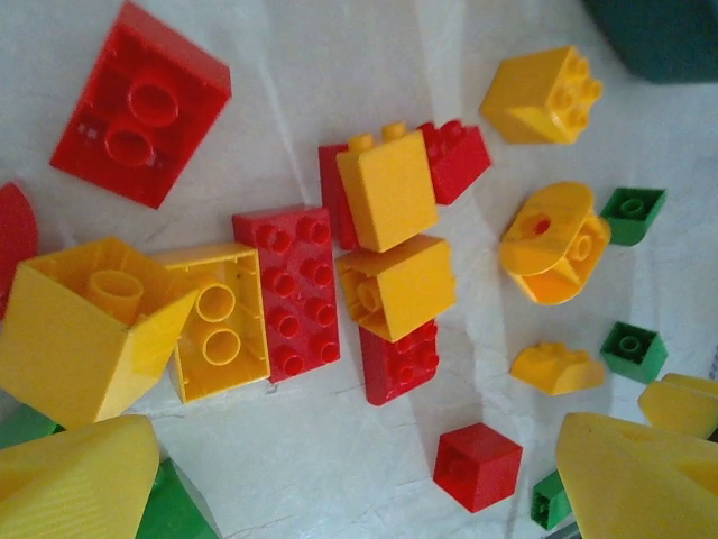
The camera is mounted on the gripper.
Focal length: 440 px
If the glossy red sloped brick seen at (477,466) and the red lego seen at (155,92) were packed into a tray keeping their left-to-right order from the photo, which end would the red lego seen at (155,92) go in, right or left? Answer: left
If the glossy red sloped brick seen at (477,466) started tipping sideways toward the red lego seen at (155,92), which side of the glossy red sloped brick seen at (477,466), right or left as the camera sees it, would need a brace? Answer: left
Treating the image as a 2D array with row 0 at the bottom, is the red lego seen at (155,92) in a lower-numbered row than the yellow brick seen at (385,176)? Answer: no
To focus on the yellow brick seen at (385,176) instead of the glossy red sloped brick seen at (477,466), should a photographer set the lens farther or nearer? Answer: nearer
